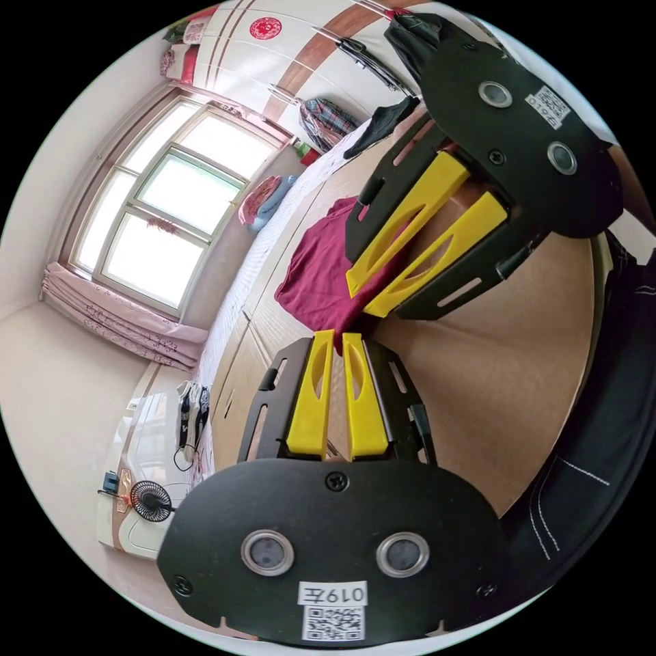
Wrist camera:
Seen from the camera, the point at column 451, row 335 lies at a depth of 0.160 m.
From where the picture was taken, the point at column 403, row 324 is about 0.192 m away.
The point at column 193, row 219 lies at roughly 2.551 m from the camera.
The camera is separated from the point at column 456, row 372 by 0.146 m.
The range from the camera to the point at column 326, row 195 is 0.612 m.
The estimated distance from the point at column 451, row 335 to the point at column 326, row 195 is 0.701 m.
